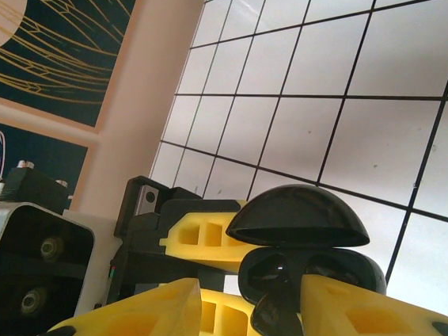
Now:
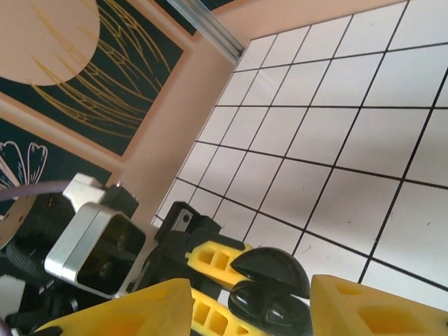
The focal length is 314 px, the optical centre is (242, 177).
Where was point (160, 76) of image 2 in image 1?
[118, 22]
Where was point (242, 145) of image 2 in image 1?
[228, 89]
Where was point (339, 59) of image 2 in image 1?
out of view
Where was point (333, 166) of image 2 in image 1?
[344, 95]
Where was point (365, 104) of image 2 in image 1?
[377, 5]
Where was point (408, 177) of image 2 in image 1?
out of view
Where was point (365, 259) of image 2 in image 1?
[403, 212]
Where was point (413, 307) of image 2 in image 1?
on the gripper
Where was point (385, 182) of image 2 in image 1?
[418, 106]
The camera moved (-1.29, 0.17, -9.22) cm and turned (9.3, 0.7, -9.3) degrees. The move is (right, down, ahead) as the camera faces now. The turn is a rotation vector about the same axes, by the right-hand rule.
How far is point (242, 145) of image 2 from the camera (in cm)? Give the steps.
Match in image 1: (228, 89)
Lens distortion: small
Corrected for the turn = (228, 89) rotated by (-9.3, -0.7, 9.3) degrees = (235, 140)
Shift in x = 235 - 242 = -7 px, too small to triangulate
Depth ≈ 62.1 cm
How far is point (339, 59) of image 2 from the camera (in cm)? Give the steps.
Match in image 1: out of view, so can't triangulate
Depth ≈ 53.9 cm
